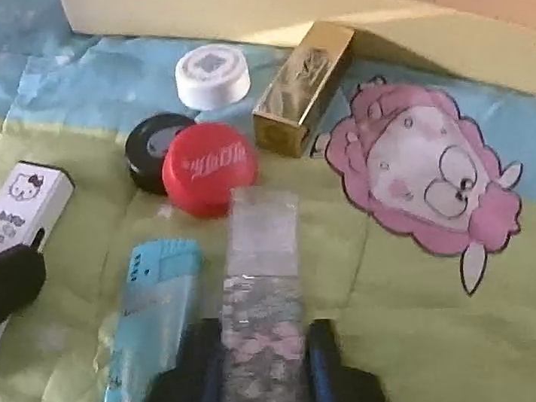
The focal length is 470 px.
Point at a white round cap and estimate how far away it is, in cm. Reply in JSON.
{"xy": [209, 75], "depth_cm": 17.4}
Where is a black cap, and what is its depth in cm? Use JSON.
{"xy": [147, 143], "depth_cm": 15.7}
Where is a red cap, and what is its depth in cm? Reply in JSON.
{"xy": [209, 160], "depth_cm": 14.2}
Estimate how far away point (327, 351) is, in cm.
10.5
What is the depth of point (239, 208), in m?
0.133
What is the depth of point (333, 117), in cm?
17.4
